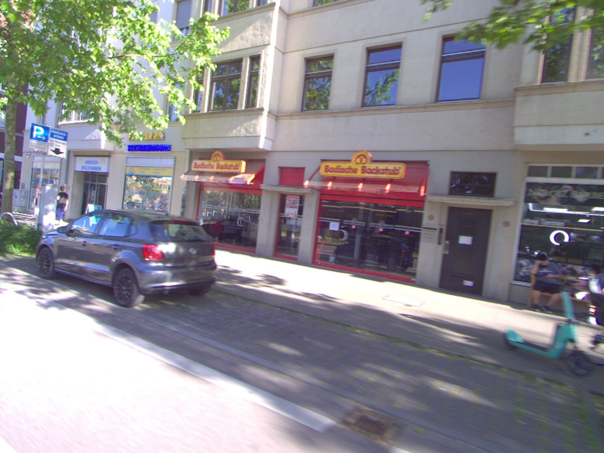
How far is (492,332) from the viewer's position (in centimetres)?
637

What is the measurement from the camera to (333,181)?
11.2m

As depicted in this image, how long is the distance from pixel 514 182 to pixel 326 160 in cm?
542

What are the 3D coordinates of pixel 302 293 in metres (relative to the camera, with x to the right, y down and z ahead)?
(0.02, 1.40, 8.01)

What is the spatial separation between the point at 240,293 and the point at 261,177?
7.04 m

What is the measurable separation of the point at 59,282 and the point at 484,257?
979 centimetres

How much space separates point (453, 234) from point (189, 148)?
33.4ft

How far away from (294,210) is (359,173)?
3154 mm

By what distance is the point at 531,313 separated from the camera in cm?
824

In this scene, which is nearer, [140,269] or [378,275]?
[140,269]

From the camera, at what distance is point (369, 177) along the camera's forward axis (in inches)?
415

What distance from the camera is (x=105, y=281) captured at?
19.9ft

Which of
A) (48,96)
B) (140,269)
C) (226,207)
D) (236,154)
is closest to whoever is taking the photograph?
(140,269)

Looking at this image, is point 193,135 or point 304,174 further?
point 193,135

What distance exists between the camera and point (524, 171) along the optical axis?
919 cm

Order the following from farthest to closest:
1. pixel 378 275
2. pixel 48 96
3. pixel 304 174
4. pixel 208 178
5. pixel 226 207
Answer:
pixel 226 207 → pixel 208 178 → pixel 304 174 → pixel 378 275 → pixel 48 96

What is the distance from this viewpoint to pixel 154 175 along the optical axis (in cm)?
1672

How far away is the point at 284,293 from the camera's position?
784 centimetres

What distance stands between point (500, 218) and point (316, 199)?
5.41 meters

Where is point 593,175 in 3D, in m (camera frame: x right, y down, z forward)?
(6.77, -1.13, 8.68)

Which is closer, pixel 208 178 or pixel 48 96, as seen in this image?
pixel 48 96

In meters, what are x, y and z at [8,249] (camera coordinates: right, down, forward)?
(-7.29, 0.55, 9.23)

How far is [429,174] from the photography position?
1037 cm
